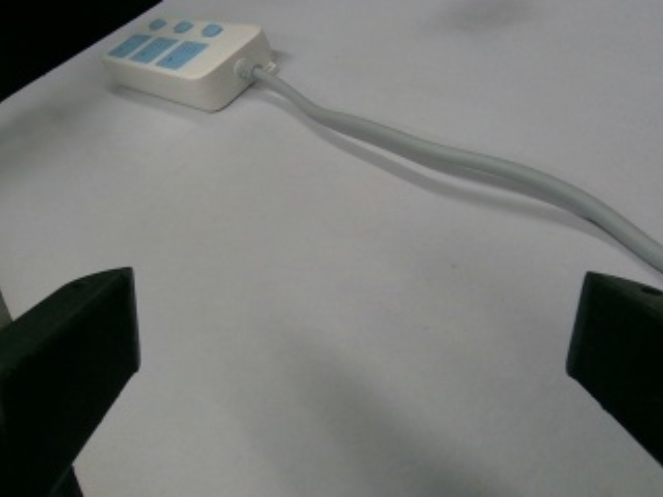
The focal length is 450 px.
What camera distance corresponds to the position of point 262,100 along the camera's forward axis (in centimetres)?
30.6

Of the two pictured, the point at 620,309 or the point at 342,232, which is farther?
the point at 342,232

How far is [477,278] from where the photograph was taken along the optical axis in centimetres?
17.7

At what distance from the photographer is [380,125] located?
0.806ft

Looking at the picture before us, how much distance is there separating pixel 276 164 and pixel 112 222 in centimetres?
11.0

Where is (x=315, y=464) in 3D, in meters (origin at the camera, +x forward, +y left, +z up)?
(0.152, 0.005, -0.073)

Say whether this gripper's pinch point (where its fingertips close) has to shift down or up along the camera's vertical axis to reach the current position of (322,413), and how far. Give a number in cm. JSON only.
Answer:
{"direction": "down", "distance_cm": 5.3}

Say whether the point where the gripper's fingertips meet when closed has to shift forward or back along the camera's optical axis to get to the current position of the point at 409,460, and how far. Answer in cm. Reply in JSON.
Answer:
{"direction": "forward", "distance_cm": 3.3}

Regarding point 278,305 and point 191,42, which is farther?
point 191,42

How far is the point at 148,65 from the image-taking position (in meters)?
0.330

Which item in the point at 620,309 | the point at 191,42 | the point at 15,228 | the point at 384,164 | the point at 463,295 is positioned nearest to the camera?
the point at 620,309

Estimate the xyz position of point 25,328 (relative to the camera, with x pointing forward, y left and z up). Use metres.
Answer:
(0.067, 0.047, -0.012)

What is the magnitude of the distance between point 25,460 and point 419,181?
7.46 inches

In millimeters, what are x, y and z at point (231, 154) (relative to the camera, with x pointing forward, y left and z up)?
(278, 63, 59)

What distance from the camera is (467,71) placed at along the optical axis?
0.259 metres

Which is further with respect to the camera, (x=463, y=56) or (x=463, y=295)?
(x=463, y=56)

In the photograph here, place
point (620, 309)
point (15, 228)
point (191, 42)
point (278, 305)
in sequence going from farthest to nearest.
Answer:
point (191, 42) > point (15, 228) > point (278, 305) > point (620, 309)

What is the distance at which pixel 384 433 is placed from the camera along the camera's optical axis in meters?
0.152

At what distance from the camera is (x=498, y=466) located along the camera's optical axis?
0.137 m

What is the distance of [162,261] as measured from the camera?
23.7 cm

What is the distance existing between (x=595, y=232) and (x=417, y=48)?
172 millimetres

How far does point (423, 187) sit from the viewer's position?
0.704 ft

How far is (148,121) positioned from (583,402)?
1.076ft

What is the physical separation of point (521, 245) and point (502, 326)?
1.44 inches

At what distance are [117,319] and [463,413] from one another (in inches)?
4.47

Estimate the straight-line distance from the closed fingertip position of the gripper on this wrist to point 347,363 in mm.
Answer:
69

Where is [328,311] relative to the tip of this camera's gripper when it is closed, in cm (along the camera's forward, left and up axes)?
(7.5, 0.4, -2.0)
